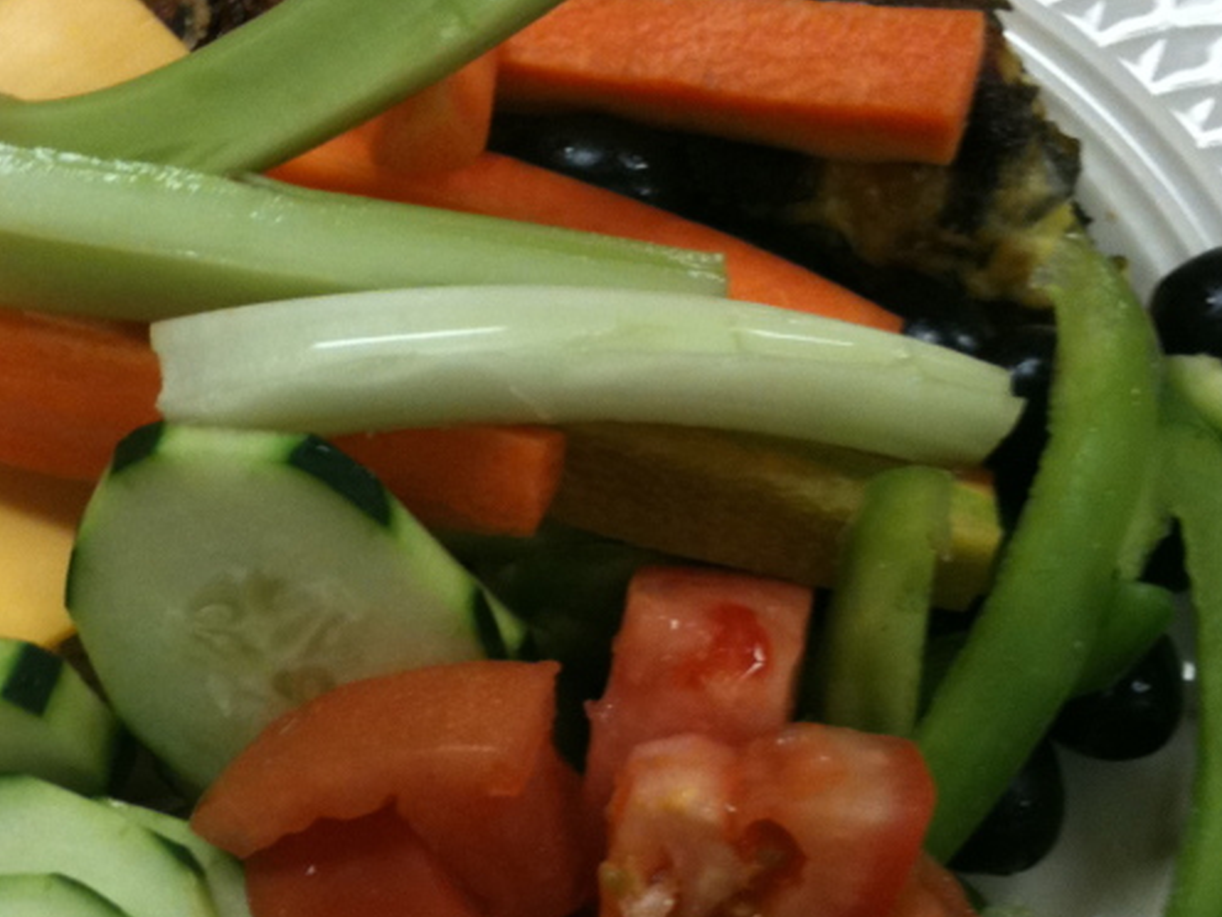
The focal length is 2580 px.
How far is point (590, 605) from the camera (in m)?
0.33
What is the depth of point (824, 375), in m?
0.29
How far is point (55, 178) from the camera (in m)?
0.30
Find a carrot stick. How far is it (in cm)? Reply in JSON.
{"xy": [80, 395], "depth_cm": 31.3}
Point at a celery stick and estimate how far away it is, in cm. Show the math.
Pixel: (577, 368)
Edge pixels: (156, 346), (1013, 398)
Size in pixels = sqrt((1013 - 156)^2 + (398 - 346)^2) = 859 px
Physical size ≈ 9.8 cm
Distance from the camera = focal length * physical size / size in pixels = 2580 * 9.8 / 859 = 29.4 cm
